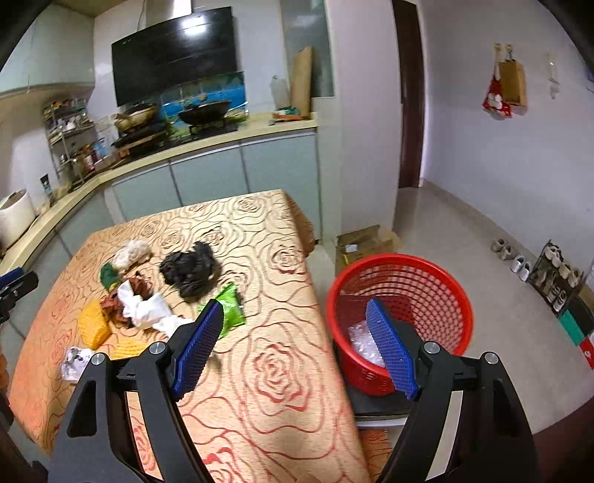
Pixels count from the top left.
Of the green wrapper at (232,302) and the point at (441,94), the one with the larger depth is the point at (441,94).
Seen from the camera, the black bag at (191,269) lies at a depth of 11 inches.
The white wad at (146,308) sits 9 inches from the camera.
